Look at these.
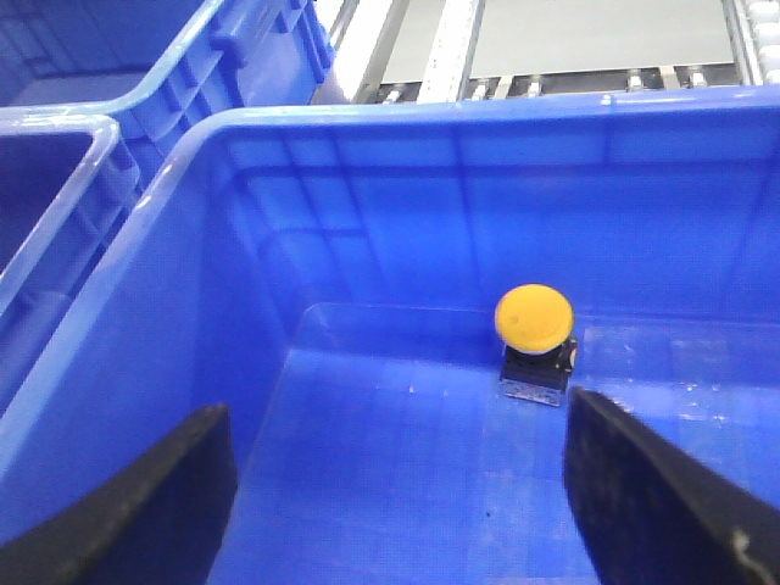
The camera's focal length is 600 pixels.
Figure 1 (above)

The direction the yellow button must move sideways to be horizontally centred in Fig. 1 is left.
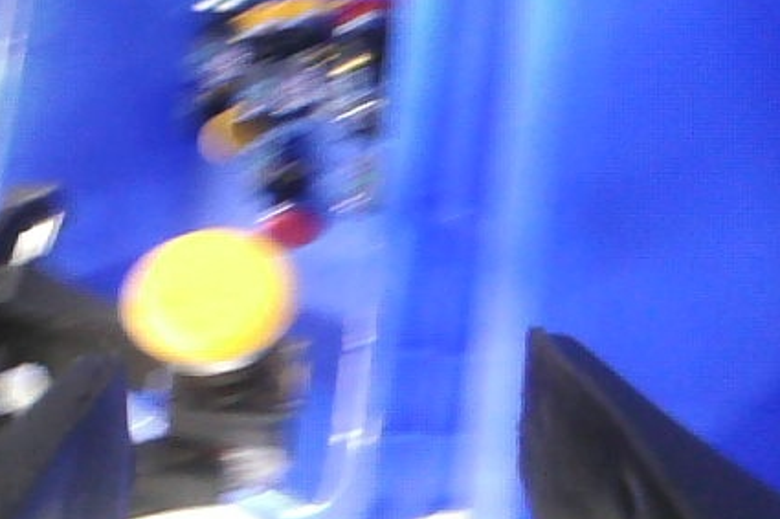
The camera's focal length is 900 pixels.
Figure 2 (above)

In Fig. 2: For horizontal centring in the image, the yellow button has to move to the right.
